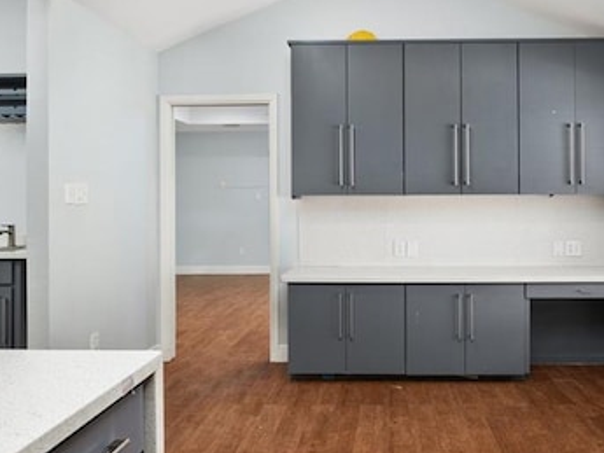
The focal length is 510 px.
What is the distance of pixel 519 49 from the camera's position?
11.2ft

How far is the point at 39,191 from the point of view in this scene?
3.06 meters

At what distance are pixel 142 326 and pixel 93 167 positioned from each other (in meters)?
1.29

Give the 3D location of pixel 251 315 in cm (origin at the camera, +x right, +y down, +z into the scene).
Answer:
(-51, 96, 581)

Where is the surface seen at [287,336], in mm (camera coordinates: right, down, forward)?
(-76, 803, 3887)

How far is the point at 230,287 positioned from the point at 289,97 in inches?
161

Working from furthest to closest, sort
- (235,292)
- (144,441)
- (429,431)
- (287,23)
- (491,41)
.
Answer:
(235,292) > (287,23) > (491,41) > (429,431) > (144,441)

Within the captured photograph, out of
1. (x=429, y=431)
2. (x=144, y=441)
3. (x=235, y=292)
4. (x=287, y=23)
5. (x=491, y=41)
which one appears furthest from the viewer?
(x=235, y=292)

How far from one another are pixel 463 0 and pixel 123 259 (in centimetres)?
316

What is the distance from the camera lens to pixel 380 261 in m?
4.03

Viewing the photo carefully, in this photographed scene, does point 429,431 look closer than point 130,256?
Yes

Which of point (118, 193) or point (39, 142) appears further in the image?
point (118, 193)

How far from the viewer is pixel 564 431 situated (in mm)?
2693

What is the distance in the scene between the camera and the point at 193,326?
546 centimetres

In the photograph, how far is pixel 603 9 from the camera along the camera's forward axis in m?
3.10

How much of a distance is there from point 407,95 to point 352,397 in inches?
82.7

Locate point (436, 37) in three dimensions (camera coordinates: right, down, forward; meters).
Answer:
(1.06, -1.48, 3.81)

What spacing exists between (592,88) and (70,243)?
3552 millimetres

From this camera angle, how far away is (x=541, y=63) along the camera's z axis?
3400 millimetres

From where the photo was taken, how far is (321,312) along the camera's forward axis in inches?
142

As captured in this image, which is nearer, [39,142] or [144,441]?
[144,441]

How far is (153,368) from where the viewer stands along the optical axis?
1304mm

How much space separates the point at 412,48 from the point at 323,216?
145 centimetres
